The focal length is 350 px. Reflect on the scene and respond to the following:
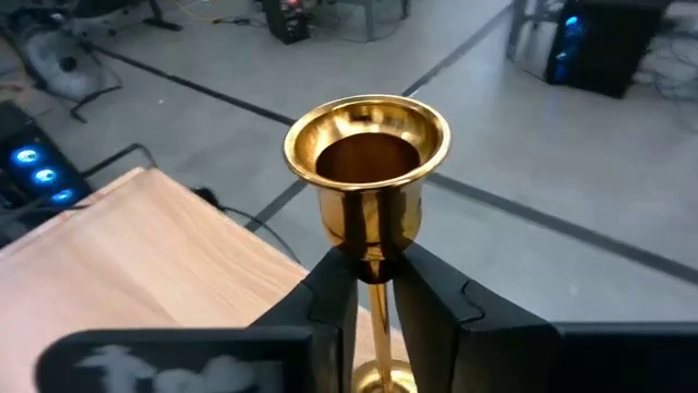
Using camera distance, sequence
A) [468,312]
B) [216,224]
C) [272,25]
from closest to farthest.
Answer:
[468,312] → [216,224] → [272,25]

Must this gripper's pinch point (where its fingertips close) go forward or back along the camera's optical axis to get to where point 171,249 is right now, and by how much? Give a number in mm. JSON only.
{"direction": "forward", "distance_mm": 204}

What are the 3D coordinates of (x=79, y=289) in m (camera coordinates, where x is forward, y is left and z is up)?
(0.290, 0.221, -0.079)

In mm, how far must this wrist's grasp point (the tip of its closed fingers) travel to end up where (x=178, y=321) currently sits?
218

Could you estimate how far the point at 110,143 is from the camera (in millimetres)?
2383

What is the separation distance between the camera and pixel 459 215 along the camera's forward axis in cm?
161.7

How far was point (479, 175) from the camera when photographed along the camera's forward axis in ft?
5.869

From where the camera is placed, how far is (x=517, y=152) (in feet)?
6.156

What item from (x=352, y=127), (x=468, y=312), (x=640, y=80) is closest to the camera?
(x=468, y=312)

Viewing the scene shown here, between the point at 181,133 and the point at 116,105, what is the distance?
2.888 feet

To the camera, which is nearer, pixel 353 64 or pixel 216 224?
pixel 216 224

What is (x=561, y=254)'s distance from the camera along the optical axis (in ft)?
4.632

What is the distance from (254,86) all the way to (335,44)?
2.943ft

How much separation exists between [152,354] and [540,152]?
6.920 feet

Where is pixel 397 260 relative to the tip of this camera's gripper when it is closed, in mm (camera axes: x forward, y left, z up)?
(-13, -3, 1)

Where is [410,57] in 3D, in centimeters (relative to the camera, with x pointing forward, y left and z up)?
(280.4, -50.3, 108.5)

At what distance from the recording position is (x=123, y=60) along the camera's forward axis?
345.3 centimetres

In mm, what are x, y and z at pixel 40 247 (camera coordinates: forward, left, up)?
(330, 287, -49)

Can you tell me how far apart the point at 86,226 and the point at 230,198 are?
1.574 meters

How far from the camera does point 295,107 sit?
2.459 metres

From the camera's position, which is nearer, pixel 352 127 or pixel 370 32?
pixel 352 127

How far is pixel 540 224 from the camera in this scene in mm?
1526

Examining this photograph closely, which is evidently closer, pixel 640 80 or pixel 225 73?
pixel 640 80

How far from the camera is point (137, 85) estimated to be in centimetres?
301.4

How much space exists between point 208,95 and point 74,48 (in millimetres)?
1127

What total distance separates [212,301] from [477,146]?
189.2 cm

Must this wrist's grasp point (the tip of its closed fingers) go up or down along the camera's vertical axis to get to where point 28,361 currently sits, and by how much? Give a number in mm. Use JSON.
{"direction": "down", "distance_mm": 100}
